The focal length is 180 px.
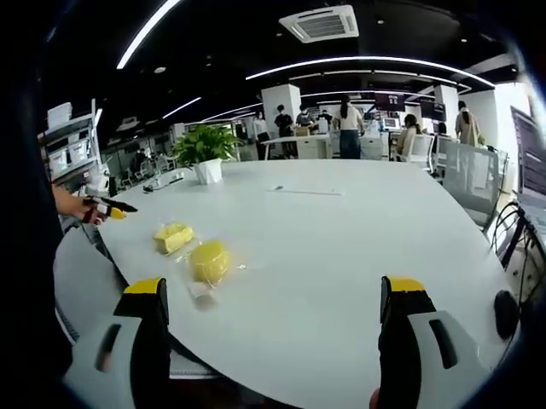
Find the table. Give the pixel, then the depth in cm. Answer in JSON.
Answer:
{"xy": [341, 247], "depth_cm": 33.1}

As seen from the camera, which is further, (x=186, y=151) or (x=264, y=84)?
(x=264, y=84)

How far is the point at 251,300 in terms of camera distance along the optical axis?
0.243 metres

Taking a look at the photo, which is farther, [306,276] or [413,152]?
[413,152]

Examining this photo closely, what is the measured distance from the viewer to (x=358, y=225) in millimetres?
390

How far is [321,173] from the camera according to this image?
841 mm

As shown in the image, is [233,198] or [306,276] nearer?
[306,276]

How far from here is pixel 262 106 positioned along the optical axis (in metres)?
5.230

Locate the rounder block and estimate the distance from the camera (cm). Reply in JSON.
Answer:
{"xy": [209, 260], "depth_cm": 29.1}

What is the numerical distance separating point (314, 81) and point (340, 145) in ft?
11.444

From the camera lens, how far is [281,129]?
4.605m

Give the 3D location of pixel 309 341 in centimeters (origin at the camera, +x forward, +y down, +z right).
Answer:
(16.7, 16.9, 4.3)

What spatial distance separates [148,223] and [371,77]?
587.6 centimetres

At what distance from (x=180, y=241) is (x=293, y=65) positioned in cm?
408.6

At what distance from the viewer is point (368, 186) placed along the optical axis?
0.617m

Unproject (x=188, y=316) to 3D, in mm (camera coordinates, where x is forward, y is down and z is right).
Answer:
(212, 176, -130)

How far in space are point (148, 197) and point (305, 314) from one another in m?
1.111

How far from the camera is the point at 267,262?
1.058 feet

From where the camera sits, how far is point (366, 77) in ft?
12.583
